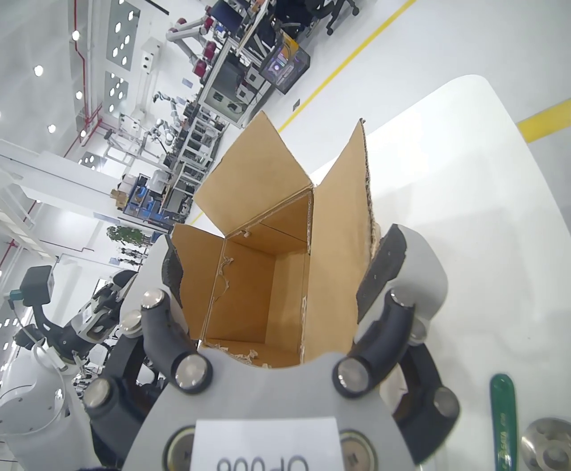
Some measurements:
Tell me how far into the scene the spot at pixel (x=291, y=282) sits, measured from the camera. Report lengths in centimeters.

About 50.4 centimeters.

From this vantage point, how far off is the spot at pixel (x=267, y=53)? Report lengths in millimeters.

That's 2551 millimeters.

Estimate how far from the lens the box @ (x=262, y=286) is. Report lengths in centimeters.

I'd say 54.6 centimeters.

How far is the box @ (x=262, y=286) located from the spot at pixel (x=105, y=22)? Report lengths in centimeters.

Roughly 719.4 centimeters in a straight line.

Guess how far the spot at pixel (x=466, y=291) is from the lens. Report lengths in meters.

Somewhere near 0.239 meters.

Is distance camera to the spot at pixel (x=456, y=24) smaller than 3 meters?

Yes.

